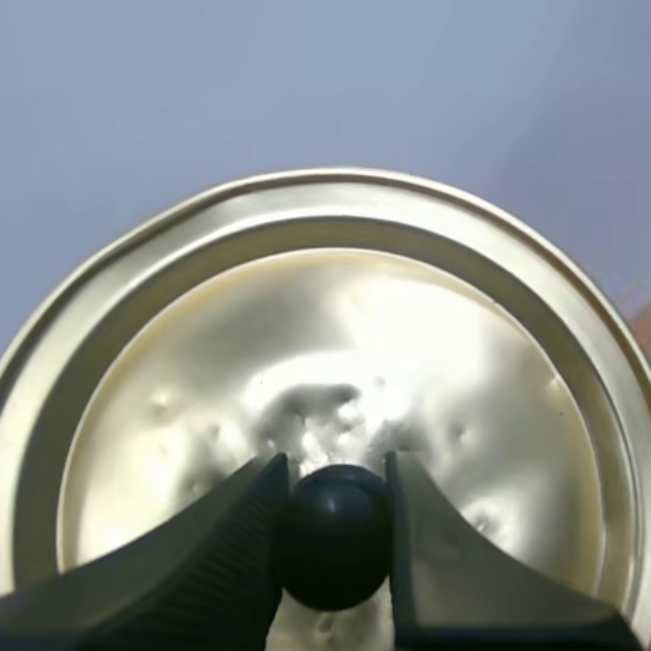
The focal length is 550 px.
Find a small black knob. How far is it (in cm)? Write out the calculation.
Pixel: (335, 535)
Edge pixels: (333, 466), (333, 610)
Size in the image = 610 - 466 = 144 px
True size: about 2.9 cm
Distance = focal length * true size / size in the image = 550 * 2.9 / 144 = 11.1 cm
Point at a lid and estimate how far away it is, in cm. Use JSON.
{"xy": [322, 317], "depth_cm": 14.9}
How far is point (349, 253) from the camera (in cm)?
15.3
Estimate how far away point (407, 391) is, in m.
0.15
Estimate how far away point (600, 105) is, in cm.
35.0
